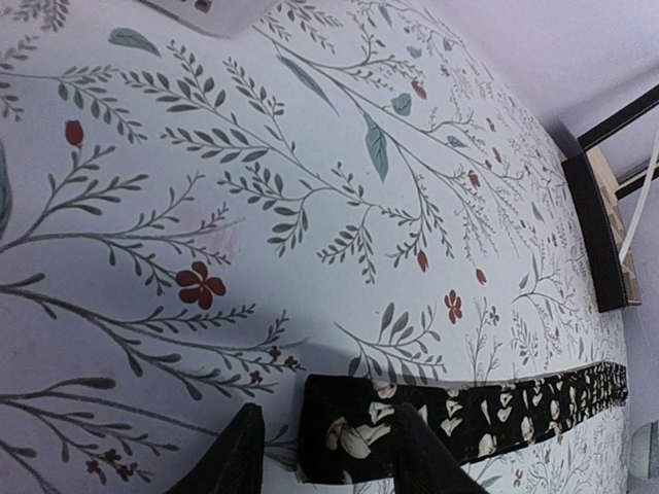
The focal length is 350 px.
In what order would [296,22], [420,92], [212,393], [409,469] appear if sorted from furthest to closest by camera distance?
1. [420,92]
2. [296,22]
3. [212,393]
4. [409,469]

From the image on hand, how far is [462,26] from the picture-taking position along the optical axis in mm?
362

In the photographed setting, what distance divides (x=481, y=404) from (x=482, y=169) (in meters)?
0.173

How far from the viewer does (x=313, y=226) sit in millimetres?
133

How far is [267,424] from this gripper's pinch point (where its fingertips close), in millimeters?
20

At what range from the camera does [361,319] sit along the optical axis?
0.134m

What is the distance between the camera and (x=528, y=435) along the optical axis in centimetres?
16.9

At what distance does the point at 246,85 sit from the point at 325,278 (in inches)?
3.35

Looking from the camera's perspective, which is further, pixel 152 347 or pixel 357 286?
pixel 357 286

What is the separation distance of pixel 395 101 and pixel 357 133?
0.174 ft

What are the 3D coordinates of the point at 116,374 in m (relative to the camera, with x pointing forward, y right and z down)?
(0.078, -0.056, 0.035)

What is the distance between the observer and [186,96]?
0.116 m

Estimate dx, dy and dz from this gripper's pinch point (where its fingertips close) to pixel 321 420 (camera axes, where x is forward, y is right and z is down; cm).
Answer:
(0.5, -0.2, 0.3)

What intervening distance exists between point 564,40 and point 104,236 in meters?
0.544

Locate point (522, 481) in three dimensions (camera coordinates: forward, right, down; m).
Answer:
(0.174, 0.133, 0.162)

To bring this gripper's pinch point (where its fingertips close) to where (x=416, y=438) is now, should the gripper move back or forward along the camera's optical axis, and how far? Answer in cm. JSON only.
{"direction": "back", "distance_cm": 2.2}

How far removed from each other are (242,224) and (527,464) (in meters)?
0.241

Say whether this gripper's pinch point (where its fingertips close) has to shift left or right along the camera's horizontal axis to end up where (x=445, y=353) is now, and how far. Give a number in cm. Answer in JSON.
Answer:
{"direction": "right", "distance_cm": 5.7}

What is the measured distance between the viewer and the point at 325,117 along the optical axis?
15.6 centimetres

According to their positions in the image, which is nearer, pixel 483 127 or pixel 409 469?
pixel 409 469

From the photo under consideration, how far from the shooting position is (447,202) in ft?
0.649

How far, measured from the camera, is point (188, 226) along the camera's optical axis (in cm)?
10.4

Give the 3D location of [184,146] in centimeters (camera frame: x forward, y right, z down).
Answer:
(11.0, -4.8, -3.3)

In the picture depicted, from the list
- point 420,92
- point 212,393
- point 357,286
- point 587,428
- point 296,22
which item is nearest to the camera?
point 212,393

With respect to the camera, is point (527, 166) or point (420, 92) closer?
point (420, 92)

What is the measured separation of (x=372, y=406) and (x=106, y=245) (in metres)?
0.094

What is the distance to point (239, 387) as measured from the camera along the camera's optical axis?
0.097m
